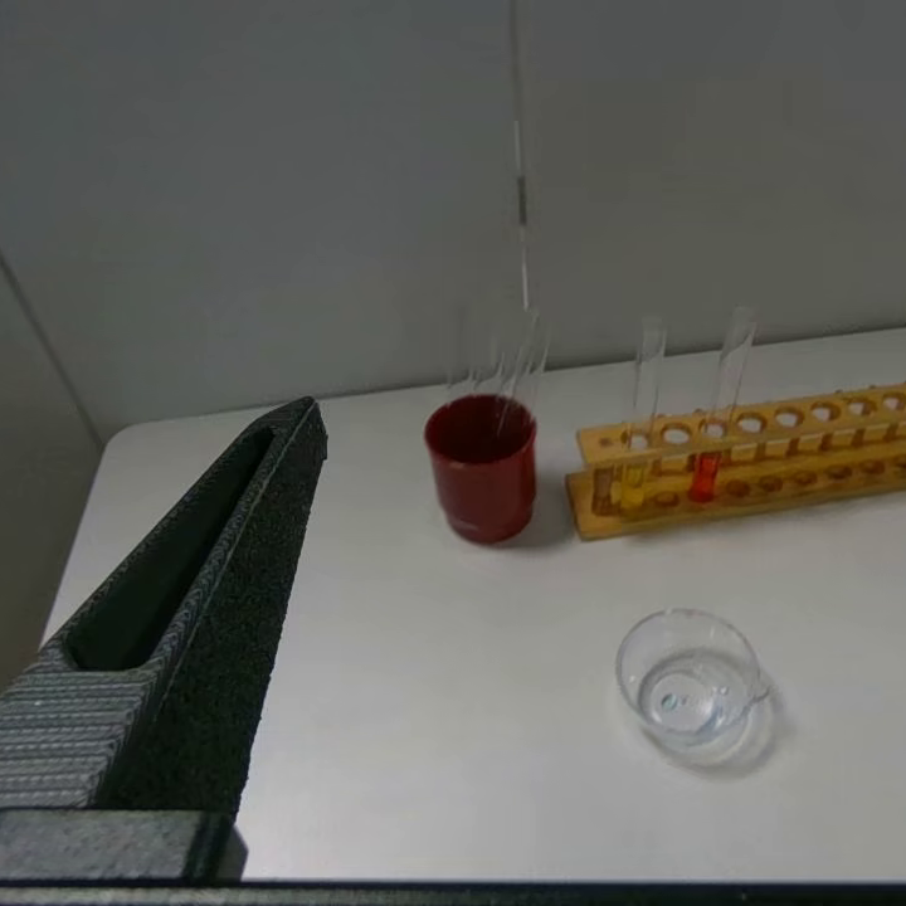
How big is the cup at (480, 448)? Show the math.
Physical size ≈ 11.2 cm
Endpoints: (480, 394), (480, 542)
Size in the image = 542 - 394 = 148 px
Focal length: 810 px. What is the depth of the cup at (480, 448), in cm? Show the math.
Depth = focal length * physical size / size in the image = 810 * 11.2 / 148 = 61.3 cm
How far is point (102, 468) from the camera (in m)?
0.698
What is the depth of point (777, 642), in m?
0.552
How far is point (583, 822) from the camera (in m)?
0.470
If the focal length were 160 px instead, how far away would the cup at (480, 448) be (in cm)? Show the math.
Depth = focal length * physical size / size in the image = 160 * 11.2 / 148 = 12.1 cm
